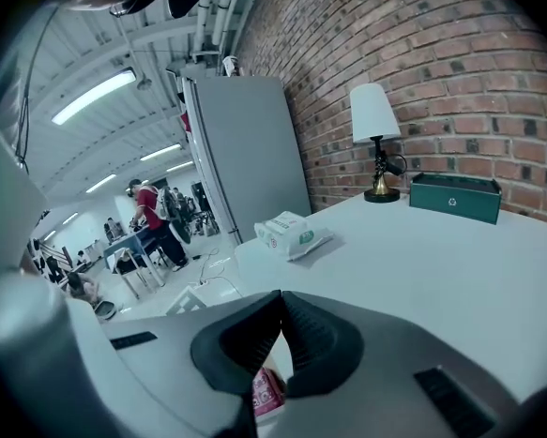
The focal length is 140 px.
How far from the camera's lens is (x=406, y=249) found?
0.19m

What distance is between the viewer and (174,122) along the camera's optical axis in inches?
108.62

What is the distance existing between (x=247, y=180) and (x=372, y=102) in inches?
24.81

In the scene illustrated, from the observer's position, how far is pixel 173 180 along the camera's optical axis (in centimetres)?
370.9

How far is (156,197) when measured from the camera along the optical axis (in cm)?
172.8

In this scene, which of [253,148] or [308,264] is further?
[253,148]

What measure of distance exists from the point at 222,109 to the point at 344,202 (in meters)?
0.74

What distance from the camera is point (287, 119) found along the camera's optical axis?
755 millimetres

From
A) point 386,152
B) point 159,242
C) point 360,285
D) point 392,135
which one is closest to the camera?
point 360,285

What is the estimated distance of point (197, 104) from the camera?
55.0 centimetres

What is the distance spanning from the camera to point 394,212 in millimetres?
323

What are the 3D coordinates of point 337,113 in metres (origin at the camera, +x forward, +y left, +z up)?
(0.552, -0.302, 0.507)

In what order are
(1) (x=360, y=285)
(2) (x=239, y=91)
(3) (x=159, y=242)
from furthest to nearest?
(3) (x=159, y=242) → (2) (x=239, y=91) → (1) (x=360, y=285)

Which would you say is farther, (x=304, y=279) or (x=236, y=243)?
(x=236, y=243)

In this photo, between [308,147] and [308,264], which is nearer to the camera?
[308,264]

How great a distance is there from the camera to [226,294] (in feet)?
4.16

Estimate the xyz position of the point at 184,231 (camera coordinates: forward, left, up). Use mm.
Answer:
(2154, 1481, -202)

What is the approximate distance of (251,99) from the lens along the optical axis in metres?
0.65

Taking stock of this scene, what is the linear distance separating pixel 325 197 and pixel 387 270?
746mm

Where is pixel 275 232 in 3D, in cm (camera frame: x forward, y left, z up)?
(30.8, -0.4, -2.9)

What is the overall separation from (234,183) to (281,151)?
33.6cm

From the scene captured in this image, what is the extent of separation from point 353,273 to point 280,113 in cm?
89.7

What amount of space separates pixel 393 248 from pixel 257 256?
0.941 feet
